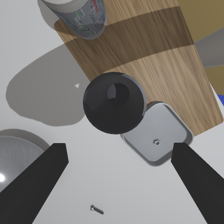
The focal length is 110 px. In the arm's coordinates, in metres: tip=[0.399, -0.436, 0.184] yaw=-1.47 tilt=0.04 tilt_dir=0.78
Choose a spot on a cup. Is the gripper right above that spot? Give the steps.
Cup: pixel (114, 102)
Spot straight below the gripper: (121, 107)
Gap right in the image ≈ -0.016 m
Gap up in the image ≈ 0.006 m
Image right, in the arm's axes = (cos(yaw), sin(yaw)) = (cos(-1.47), sin(-1.47)) = (0.101, -0.995)
Image up, in the arm's axes = (-sin(yaw), cos(yaw)) = (0.995, 0.101)
Move = gap right · image right + gap up · image up = -0.016 · (0.101, -0.995) + 0.006 · (0.995, 0.101) = (0.004, 0.017) m
New position = tip + move = (0.399, -0.436) + (0.004, 0.017) = (0.403, -0.419) m
Length of the move = √(0.004² + 0.017²) = 0.017 m
Lined up (within 0.02 m)? 0.017 < 0.02, so yes
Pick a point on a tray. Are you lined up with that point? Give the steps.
Tray: pixel (160, 130)
Spot straight below the gripper: (121, 107)
Gap right in the image ≈ 0.088 m
Gap up in the image ≈ -0.057 m
Image right, in the arm's axes = (cos(yaw), sin(yaw)) = (cos(-1.47), sin(-1.47)) = (0.101, -0.995)
Image up, in the arm's axes = (-sin(yaw), cos(yaw)) = (0.995, 0.101)
Move = gap right · image right + gap up · image up = 0.088 · (0.101, -0.995) + (-0.057) · (0.995, 0.101) = (-0.048, -0.093) m
New position = tip + move = (0.399, -0.436) + (-0.048, -0.093) = (0.351, -0.529) m
Length of the move = √((-0.048)² + (-0.093)²) = 0.105 m
Lined up (within 0.02 m)? 0.105 ≥ 0.02, so no
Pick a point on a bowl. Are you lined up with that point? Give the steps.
Bowl: pixel (5, 159)
Spot straight below the gripper: (121, 107)
Gap right in the image ≈ -0.288 m
Gap up in the image ≈ -0.140 m
Image right, in the arm's axes = (cos(yaw), sin(yaw)) = (cos(-1.47), sin(-1.47)) = (0.101, -0.995)
Image up, in the arm's axes = (-sin(yaw), cos(yaw)) = (0.995, 0.101)
Move = gap right · image right + gap up · image up = -0.288 · (0.101, -0.995) + (-0.140) · (0.995, 0.101) = (-0.168, 0.272) m
New position = tip + move = (0.399, -0.436) + (-0.168, 0.272) = (0.231, -0.164) m
Length of the move = √((-0.168)² + 0.272²) = 0.320 m
Lined up (within 0.02 m)? 0.320 ≥ 0.02, so no
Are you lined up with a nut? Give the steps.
Nut: pixel (156, 141)
Spot straight below the gripper: (121, 107)
Gap right in the image ≈ 0.078 m
Gap up in the image ≈ -0.082 m
Image right, in the arm's axes = (cos(yaw), sin(yaw)) = (cos(-1.47), sin(-1.47)) = (0.101, -0.995)
Image up, in the arm's axes = (-sin(yaw), cos(yaw)) = (0.995, 0.101)
Move = gap right · image right + gap up · image up = 0.078 · (0.101, -0.995) + (-0.082) · (0.995, 0.101) = (-0.074, -0.086) m
New position = tip + move = (0.399, -0.436) + (-0.074, -0.086) = (0.325, -0.522) m
Length of the move = √((-0.074)² + (-0.086)²) = 0.113 m
Lined up (within 0.02 m)? 0.113 ≥ 0.02, so no
